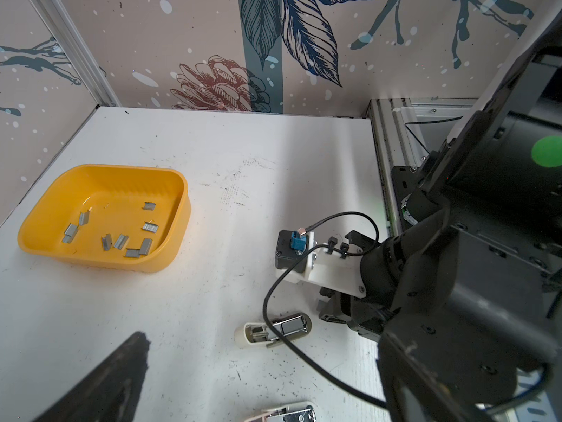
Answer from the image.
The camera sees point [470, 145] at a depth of 5.9 inches.
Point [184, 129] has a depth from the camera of 21.6 inches.
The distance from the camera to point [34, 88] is 18.4 inches.
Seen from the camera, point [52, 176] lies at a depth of 18.5 inches.
